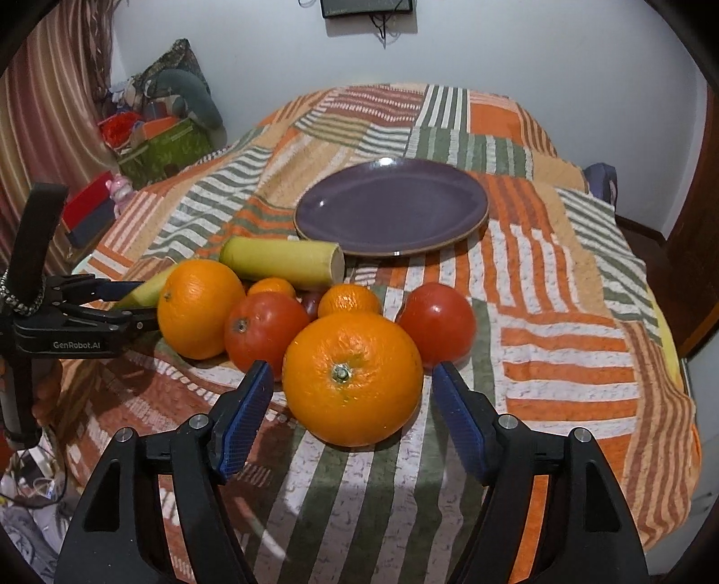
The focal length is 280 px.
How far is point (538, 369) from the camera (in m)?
0.134
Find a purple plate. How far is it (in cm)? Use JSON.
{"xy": [383, 207], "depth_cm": 26.4}
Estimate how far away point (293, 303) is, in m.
0.144
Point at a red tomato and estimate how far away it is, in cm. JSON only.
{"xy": [435, 315], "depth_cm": 13.1}
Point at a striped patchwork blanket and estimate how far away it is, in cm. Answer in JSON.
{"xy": [570, 349], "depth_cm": 13.7}
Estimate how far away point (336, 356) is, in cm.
9.3
